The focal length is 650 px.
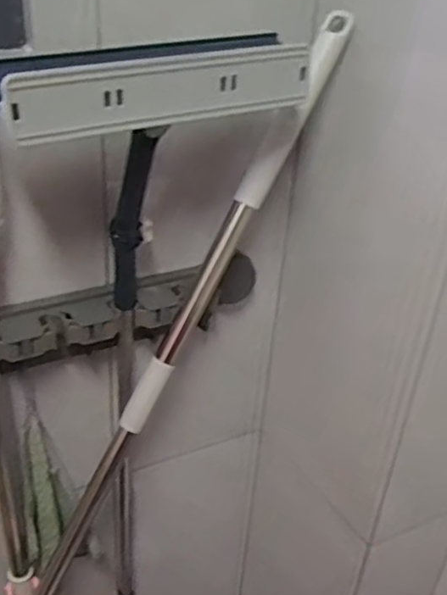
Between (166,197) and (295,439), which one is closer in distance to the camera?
(166,197)

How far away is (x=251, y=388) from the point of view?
92.8 centimetres

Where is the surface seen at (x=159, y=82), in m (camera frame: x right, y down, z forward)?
(-0.052, -0.167, 0.519)

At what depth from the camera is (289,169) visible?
31.13 inches

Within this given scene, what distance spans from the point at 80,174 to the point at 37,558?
0.480 metres

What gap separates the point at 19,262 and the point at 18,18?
23.6 cm

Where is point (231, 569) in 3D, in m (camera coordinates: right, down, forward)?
(0.012, 0.468, 1.090)

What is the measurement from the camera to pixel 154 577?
106.0 centimetres

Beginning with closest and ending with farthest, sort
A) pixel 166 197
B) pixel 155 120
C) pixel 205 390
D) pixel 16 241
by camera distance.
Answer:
pixel 155 120 < pixel 16 241 < pixel 166 197 < pixel 205 390

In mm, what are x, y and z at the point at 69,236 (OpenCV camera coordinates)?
(-179, -69, 738)

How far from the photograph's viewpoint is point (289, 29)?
71.8 centimetres

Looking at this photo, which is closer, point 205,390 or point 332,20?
point 332,20

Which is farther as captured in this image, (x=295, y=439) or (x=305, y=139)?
(x=295, y=439)

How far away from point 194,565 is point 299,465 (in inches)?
10.51

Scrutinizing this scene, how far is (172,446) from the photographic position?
2.970ft

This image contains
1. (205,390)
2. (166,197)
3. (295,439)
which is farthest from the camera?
(295,439)

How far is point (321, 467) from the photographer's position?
3.220 ft

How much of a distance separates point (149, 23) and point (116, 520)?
0.626 meters

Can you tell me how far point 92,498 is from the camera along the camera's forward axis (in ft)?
2.447

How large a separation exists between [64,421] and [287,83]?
50.6cm

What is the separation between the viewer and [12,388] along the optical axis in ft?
2.264

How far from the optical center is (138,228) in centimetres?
64.8

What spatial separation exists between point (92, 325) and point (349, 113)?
0.354 m
